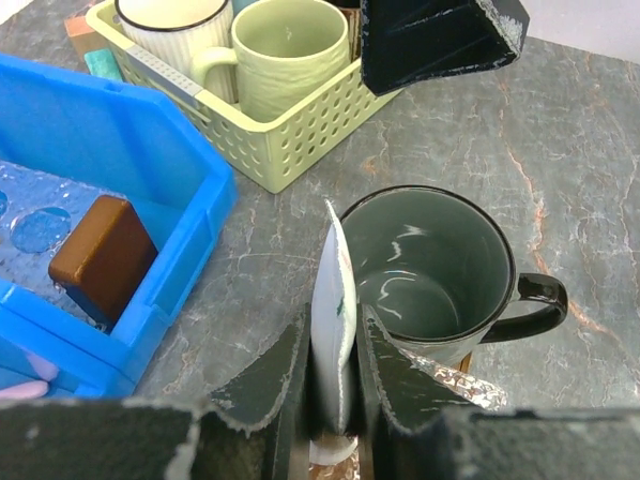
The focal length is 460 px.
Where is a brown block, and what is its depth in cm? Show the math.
Position in the image: (100, 265)
Edge pixels: (76, 302), (137, 215)
Span in pixels = √((137 - 76)² + (302 - 215)²) = 106 px
Real span ≈ 6.2 cm
Distance = focal length × real span / span in pixels = 460 × 6.2 / 106 = 26.9 cm
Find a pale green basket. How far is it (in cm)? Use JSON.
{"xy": [273, 149], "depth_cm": 33.2}
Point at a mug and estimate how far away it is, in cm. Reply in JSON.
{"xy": [440, 281], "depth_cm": 29.4}
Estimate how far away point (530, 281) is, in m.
0.23
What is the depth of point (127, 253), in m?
0.29
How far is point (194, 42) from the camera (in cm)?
35.1
